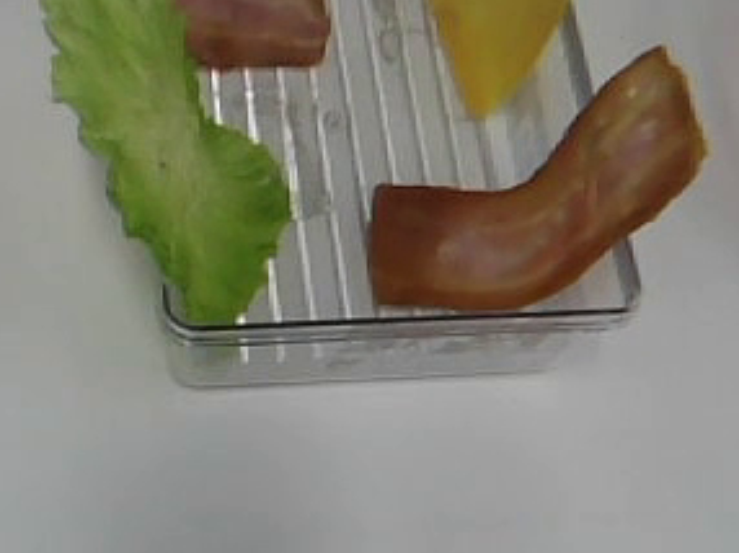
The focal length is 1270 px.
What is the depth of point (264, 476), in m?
0.37
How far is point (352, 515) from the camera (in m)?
0.37
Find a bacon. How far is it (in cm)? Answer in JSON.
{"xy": [448, 249], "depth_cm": 39.9}
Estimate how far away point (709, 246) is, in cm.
41.7
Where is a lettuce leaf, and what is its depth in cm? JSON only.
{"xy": [202, 192], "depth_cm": 38.0}
